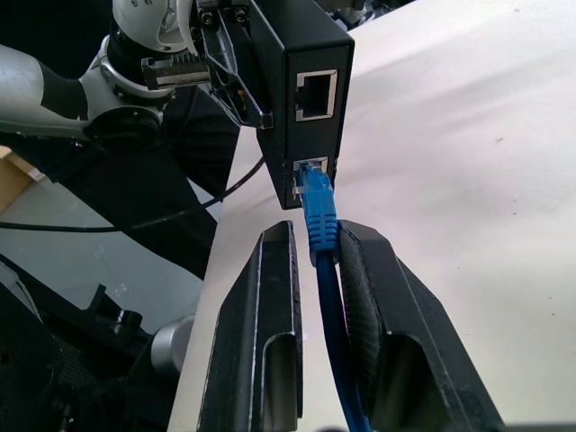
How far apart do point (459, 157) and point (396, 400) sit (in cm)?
21.7

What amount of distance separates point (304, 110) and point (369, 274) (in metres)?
0.06

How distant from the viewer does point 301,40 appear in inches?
3.53

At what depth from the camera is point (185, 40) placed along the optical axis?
172mm

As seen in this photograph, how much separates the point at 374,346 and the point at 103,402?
0.38m

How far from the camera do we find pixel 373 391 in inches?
2.55

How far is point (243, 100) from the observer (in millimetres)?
117

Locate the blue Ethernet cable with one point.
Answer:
(323, 261)

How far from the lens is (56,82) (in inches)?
10.84

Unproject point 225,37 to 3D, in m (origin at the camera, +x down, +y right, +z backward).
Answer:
(-0.062, -0.020, -0.123)

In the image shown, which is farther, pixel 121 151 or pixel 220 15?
pixel 121 151

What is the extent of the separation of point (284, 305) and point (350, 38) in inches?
2.75

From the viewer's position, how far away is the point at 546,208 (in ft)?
0.61

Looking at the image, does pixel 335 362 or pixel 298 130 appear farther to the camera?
pixel 298 130

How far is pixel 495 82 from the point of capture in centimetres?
27.4

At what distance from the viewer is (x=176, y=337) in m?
0.40

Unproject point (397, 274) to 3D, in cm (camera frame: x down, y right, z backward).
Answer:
(1.2, 2.2, -7.0)
